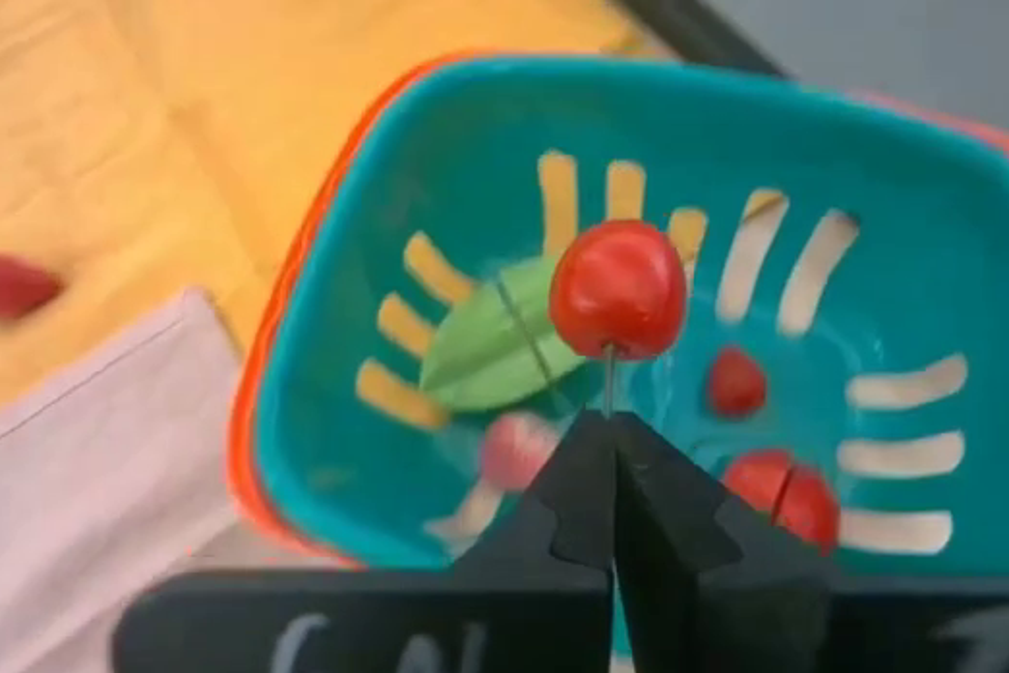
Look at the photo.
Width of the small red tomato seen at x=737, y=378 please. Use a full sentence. A gripper closing on the small red tomato seen at x=737, y=378 needs an opening of about 2.3 cm.
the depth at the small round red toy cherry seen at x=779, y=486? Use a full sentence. The small round red toy cherry seen at x=779, y=486 is at a depth of 20.6 cm.
